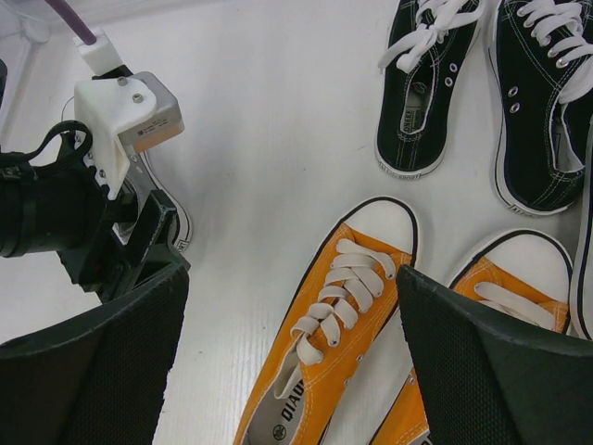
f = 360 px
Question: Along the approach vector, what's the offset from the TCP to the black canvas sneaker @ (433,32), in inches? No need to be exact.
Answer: 9 inches

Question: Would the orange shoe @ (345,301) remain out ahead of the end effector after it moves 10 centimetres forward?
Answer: no

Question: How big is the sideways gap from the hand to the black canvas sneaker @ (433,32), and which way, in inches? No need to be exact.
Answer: right by 4 inches

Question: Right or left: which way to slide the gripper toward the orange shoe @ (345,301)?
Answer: right

